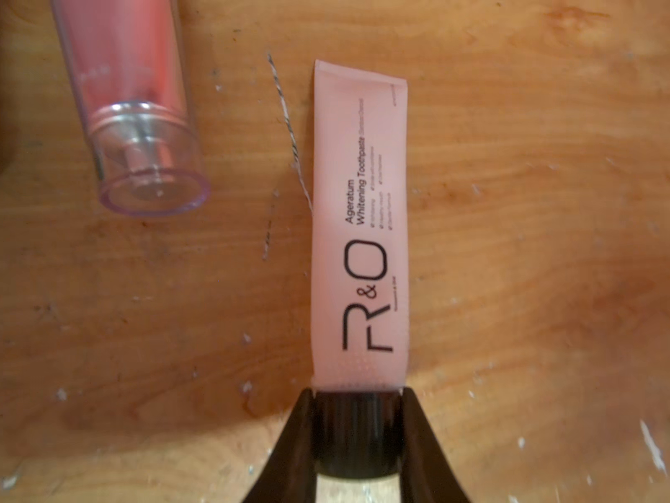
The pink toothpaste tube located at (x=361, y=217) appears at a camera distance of 10.5 cm.
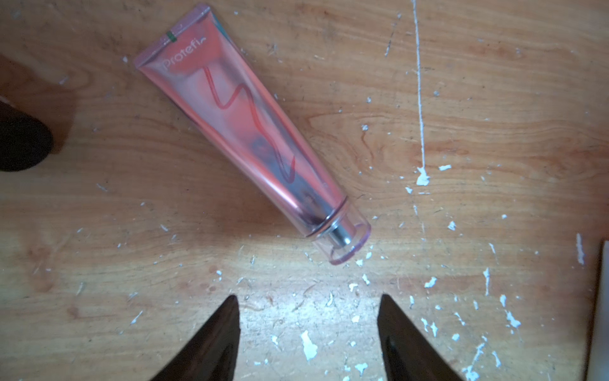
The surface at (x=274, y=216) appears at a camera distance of 14.1 cm.
